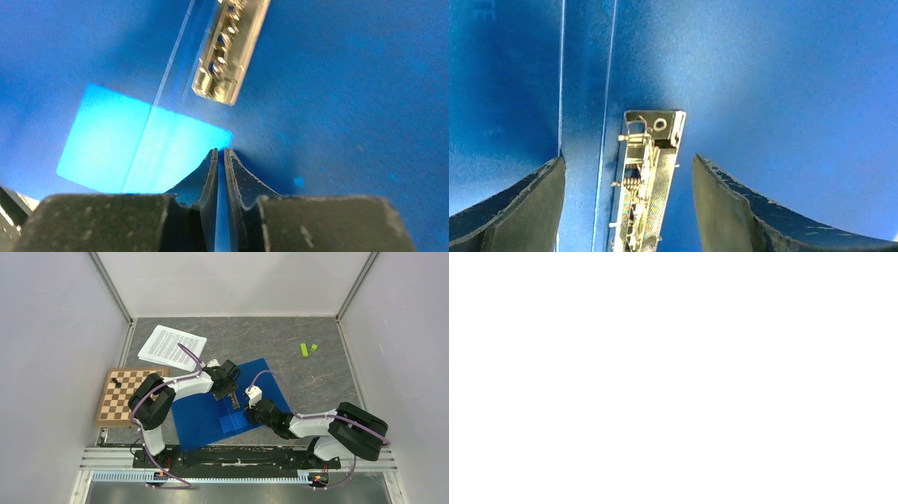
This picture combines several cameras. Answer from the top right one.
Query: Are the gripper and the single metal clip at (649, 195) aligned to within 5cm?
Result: Yep.
